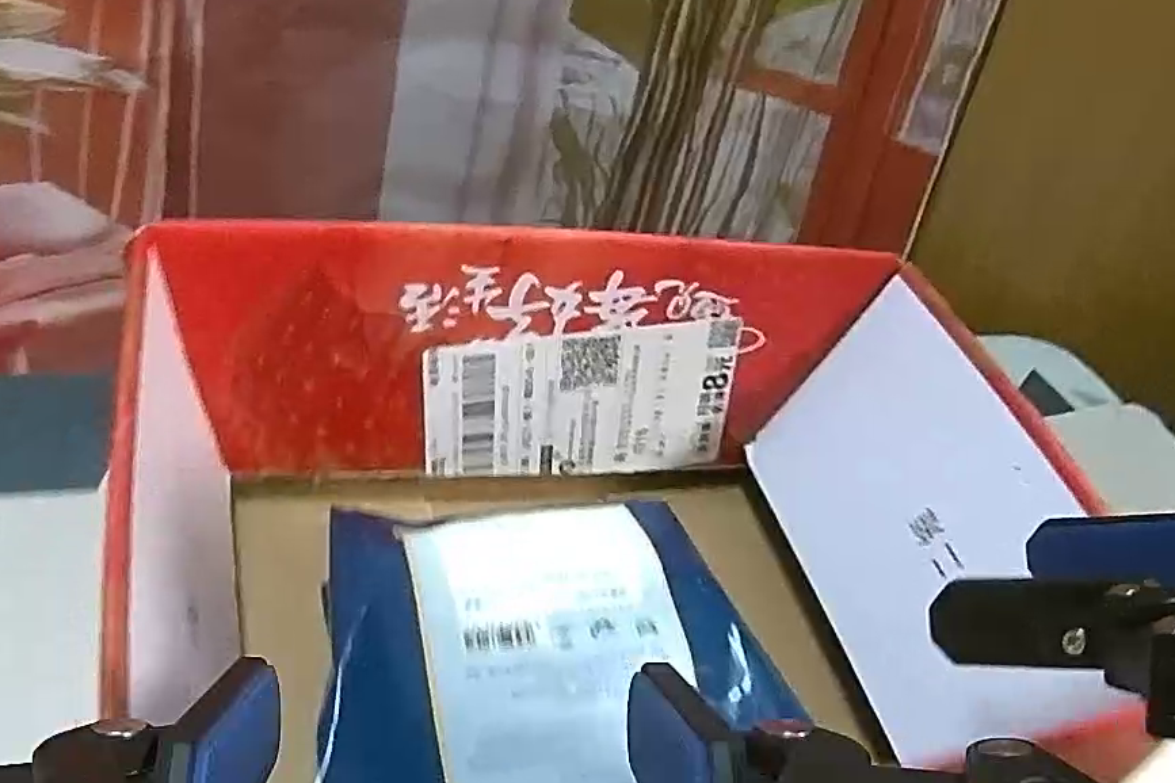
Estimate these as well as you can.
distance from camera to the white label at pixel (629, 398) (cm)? ~38.8 cm.
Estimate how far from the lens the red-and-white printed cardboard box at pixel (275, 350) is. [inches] ~13.6 in.
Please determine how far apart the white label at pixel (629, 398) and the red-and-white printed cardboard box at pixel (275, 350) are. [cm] ~13.6 cm.
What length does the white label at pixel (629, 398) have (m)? ~0.122 m.
